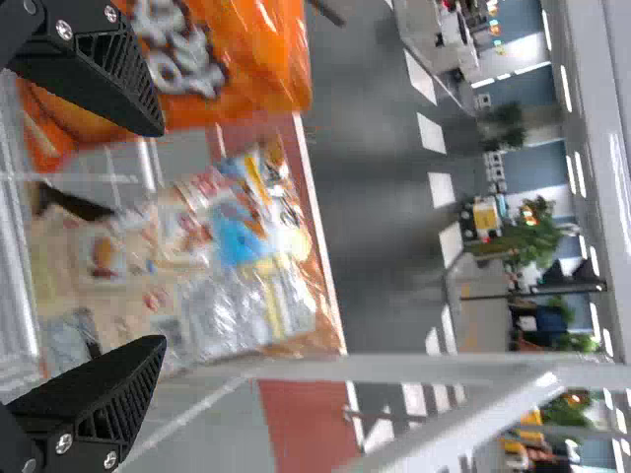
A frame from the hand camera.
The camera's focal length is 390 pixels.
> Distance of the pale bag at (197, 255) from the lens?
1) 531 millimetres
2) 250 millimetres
2
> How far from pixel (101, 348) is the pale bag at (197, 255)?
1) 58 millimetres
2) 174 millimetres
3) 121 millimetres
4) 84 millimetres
4
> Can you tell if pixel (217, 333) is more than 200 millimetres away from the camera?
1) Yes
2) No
1
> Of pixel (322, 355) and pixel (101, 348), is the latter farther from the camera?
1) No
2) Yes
1
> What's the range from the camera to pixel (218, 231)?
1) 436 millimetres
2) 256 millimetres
2
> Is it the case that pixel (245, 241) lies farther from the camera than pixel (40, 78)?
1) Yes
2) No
1
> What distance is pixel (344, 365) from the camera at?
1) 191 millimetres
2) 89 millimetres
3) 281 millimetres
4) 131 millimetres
3
